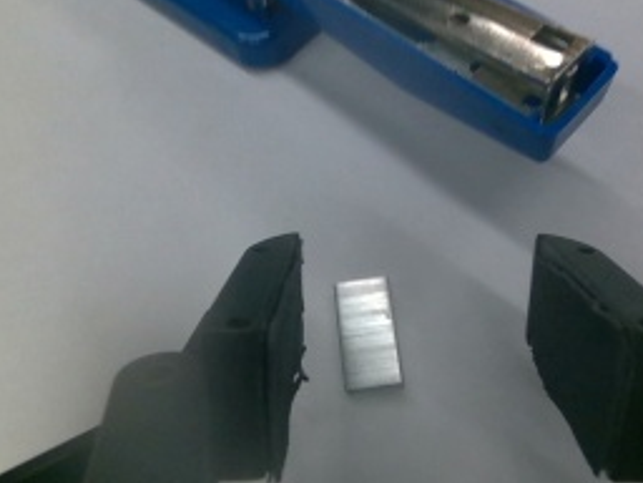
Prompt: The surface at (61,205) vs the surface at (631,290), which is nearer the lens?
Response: That would be the surface at (631,290).

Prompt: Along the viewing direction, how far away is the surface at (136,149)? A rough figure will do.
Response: Its depth is about 6 inches.

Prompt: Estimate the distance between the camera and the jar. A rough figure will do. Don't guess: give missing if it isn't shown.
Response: missing

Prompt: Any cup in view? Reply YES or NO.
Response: NO

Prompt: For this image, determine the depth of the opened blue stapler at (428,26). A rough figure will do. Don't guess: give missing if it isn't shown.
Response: It's roughly 4 inches from the lens.

